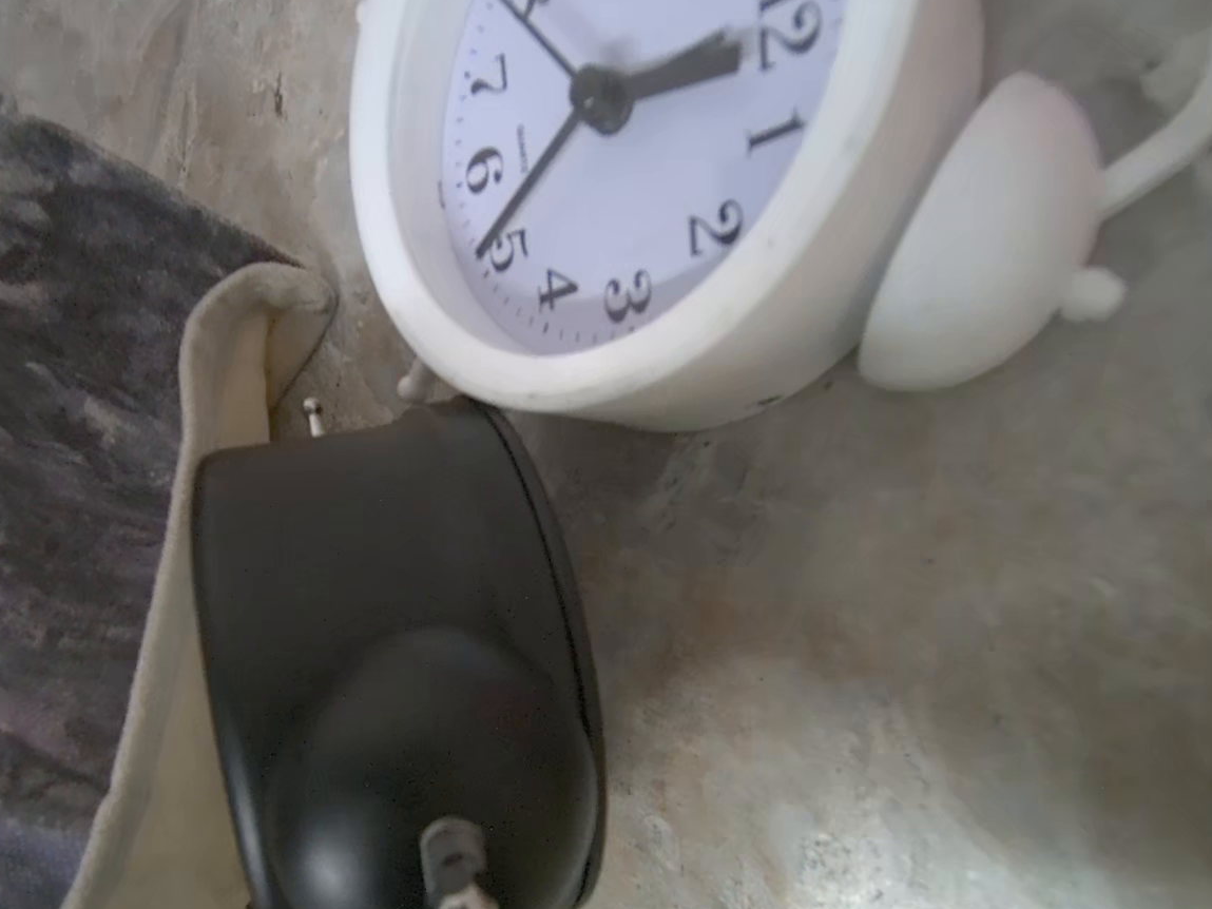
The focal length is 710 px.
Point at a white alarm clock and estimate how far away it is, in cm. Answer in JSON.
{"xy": [661, 100], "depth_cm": 10.0}
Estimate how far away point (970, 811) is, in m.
0.111
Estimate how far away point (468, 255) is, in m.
0.123
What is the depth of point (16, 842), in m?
0.117
